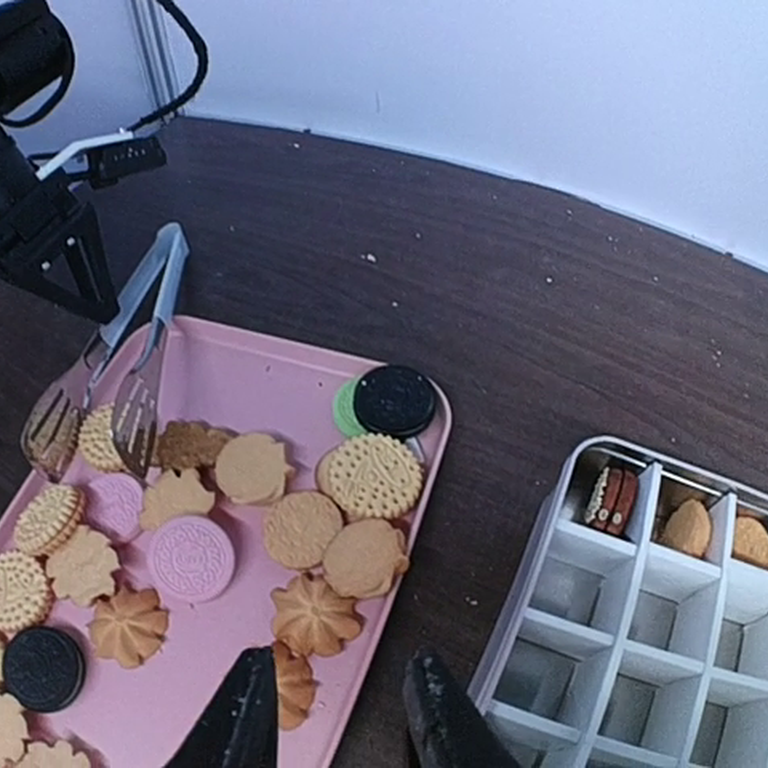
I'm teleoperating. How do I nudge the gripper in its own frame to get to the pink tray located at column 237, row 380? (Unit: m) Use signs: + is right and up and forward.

[-0.061, -0.049, 0.248]

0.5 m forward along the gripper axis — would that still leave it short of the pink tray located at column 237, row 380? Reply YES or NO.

NO

